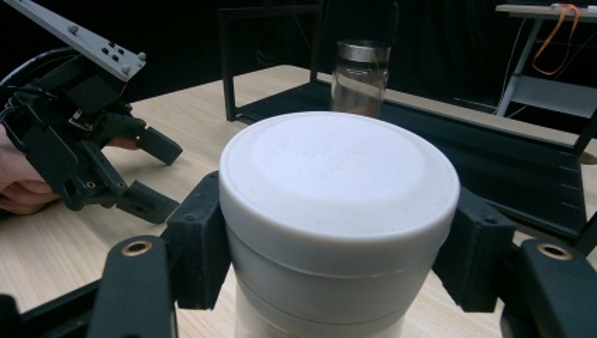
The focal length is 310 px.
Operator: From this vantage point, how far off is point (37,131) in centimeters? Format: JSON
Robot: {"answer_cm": 19}
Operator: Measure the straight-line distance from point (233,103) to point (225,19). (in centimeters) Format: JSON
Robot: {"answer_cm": 10}
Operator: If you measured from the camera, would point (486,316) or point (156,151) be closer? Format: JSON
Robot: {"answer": "point (486,316)"}
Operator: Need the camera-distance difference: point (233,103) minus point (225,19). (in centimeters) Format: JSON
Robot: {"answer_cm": 6}
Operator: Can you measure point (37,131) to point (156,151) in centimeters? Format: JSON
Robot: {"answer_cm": 11}
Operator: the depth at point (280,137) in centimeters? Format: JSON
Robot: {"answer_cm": 8}
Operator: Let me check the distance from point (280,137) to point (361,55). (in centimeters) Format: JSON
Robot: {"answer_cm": 25}
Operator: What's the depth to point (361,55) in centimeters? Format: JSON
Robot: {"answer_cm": 30}
